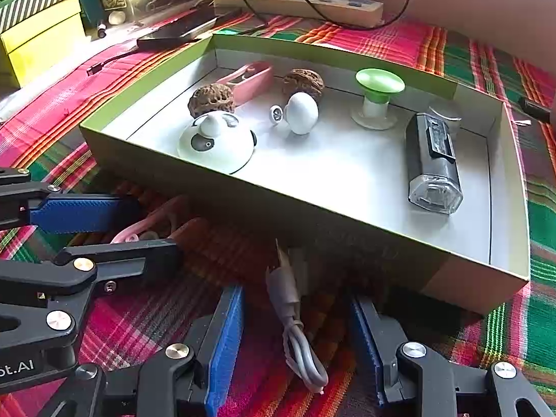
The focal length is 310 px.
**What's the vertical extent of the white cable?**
Its top is 1.6 cm up.

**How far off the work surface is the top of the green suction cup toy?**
It reaches 3.4 cm.

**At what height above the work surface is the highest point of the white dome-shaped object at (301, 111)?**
It reaches 2.7 cm.

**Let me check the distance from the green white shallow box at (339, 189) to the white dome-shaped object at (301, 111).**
5.3 cm or so.

